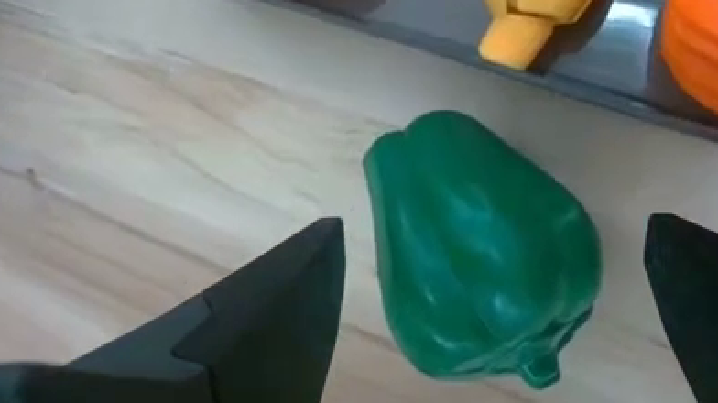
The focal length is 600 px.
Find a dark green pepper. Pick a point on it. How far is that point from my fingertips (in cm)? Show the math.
Where the fingertips would meet: at (497, 237), depth ≈ 10.9 cm
Dark green pepper: at (488, 242), depth ≈ 10.5 cm
Forward = object depth - fingertip depth = 10.5 - 10.9 = -0.4 cm
Right of the fingertips ≈ -0.2 cm
Down from the fingertips ≈ 0.0 cm
Distance = √(forward² + right² + down²) = √((-0.4)² + (-0.2)² + 0.0²) = 0.4 cm
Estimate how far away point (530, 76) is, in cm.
14.6
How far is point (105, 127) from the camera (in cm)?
18.5
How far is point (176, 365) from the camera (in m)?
0.057
